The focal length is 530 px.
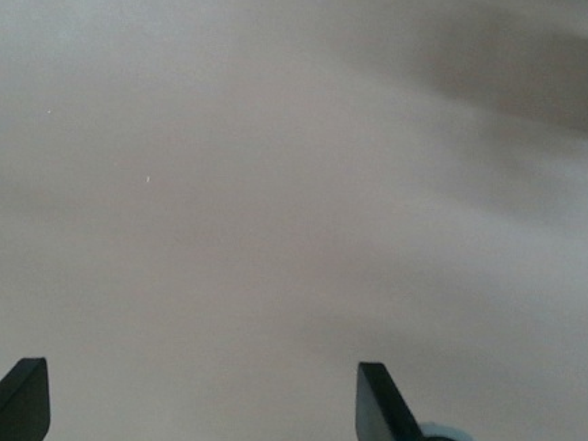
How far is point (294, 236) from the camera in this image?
0.584 meters

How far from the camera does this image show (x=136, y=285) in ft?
1.935

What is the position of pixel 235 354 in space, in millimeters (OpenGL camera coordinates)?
(-68, -154, -613)

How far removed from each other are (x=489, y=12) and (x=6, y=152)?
535mm

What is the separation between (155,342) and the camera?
0.606 m

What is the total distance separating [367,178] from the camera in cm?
57.2

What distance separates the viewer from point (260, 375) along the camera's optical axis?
0.619 metres

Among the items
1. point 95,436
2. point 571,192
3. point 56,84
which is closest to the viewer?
point 56,84

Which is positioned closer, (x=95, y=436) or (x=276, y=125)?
(x=276, y=125)

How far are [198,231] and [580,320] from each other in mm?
432

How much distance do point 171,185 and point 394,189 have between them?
241mm

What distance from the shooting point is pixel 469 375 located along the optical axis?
2.058ft

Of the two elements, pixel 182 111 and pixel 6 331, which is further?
pixel 6 331

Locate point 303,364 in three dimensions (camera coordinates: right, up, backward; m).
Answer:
(0.009, -0.164, -0.618)

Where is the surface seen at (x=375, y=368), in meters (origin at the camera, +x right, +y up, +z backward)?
(0.021, -0.039, -0.145)

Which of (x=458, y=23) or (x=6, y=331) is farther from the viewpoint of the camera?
(x=6, y=331)

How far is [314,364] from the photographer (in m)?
0.618

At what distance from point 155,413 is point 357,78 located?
17.72 inches

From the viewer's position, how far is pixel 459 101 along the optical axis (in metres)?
0.558

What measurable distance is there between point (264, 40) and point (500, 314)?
39.6 centimetres

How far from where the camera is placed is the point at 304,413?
0.632 metres

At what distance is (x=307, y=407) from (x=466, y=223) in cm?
27.8

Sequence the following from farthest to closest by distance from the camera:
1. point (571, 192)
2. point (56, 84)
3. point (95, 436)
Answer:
point (95, 436)
point (571, 192)
point (56, 84)
